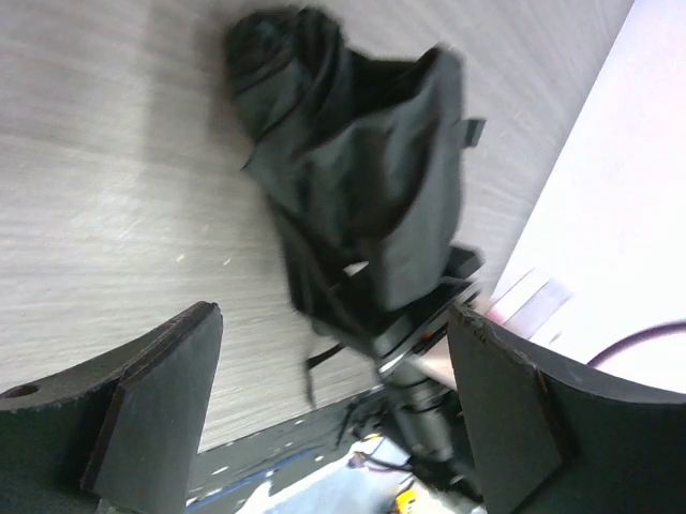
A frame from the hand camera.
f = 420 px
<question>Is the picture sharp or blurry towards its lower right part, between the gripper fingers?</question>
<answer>Rather blurry</answer>
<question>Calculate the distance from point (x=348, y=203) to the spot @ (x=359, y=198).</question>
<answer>Roughly 16 millimetres.</answer>
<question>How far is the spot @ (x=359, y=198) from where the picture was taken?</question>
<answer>Roughly 207 millimetres.</answer>
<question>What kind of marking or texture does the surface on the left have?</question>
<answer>Wood-like grain</answer>
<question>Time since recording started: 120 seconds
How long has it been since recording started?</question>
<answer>120 seconds</answer>
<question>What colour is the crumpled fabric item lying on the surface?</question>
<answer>The crumpled fabric item is black or very dark grey.</answer>
